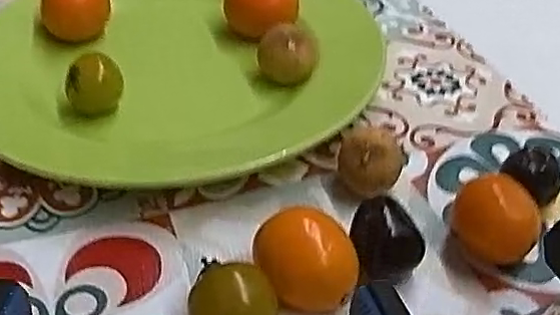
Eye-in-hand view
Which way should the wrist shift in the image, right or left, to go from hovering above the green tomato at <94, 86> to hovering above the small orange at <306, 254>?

right

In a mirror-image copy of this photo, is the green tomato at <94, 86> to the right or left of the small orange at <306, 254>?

right

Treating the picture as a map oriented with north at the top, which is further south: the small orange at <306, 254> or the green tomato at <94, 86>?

the small orange

